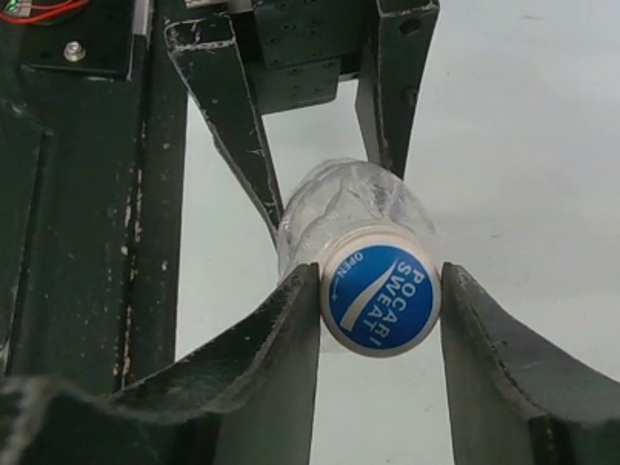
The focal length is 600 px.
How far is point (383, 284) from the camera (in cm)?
13.9
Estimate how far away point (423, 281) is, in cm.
14.0
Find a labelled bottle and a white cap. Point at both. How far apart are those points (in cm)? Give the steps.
Labelled bottle: at (359, 200), depth ≈ 19.2 cm
White cap: at (380, 281), depth ≈ 13.9 cm
Difference in the image plane ≈ 2.0 cm
Depth difference = 19.2 - 13.9 = 5.3 cm
Total distance = sqrt(difference in the image plane^2 + depth difference^2) = sqrt(2.0^2 + 5.3^2) = 5.7 cm
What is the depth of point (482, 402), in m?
0.087
